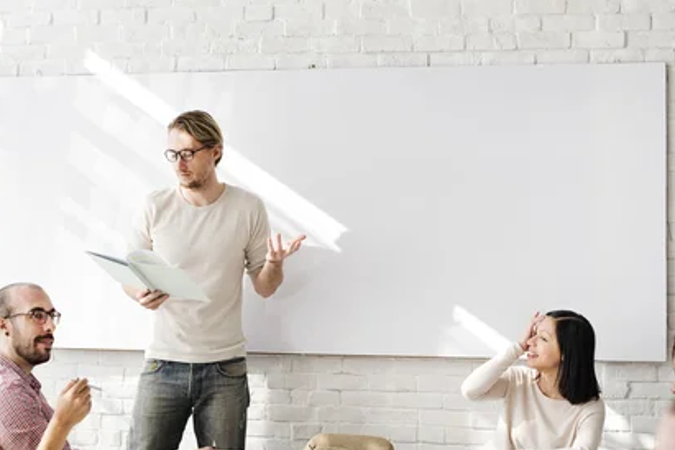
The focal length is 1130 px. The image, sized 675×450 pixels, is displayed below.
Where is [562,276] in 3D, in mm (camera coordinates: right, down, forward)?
(963, 222, 4897)

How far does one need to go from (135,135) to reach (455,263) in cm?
159

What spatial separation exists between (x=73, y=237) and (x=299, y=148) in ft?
3.78

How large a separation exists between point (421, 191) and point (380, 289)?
18.5 inches

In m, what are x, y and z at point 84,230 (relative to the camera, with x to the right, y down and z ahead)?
(-1.18, 0.03, 5.24)

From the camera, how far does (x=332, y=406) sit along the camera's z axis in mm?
5051

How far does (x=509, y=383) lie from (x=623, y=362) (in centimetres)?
83

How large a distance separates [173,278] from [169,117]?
133 centimetres

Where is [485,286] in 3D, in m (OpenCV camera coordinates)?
(0.64, 0.27, 4.94)

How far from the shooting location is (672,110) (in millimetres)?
4886

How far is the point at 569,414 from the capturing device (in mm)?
4041

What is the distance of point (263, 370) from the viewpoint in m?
5.10

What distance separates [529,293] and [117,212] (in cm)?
190

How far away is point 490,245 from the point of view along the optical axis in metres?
4.94

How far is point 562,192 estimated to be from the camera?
4924mm

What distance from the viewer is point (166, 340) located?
474 centimetres

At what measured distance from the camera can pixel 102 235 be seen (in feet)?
17.1

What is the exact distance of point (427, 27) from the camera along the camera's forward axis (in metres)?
5.04
